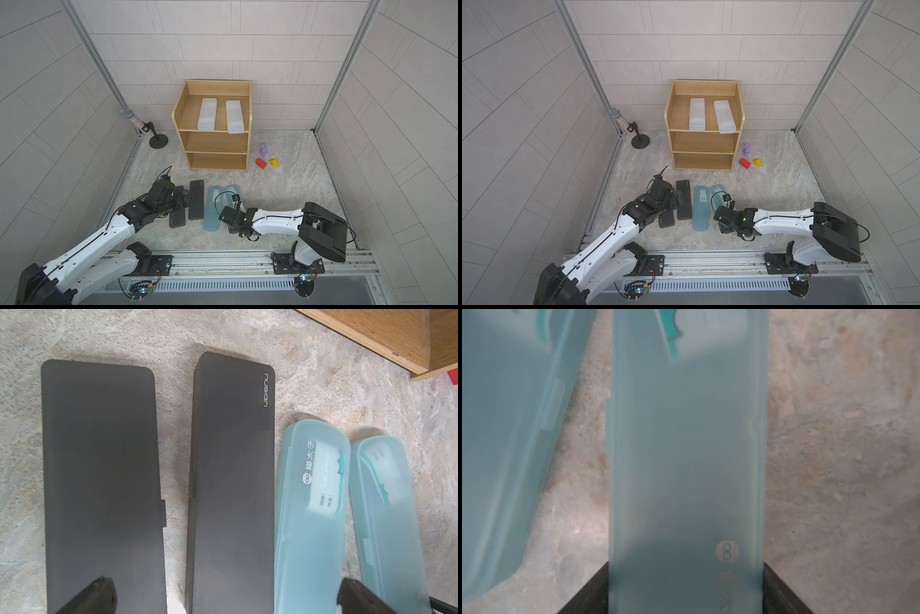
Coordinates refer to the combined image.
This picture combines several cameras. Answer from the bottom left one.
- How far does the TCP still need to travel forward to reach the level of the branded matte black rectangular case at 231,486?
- 9.5 centimetres.
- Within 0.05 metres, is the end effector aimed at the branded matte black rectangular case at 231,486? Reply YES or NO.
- YES.
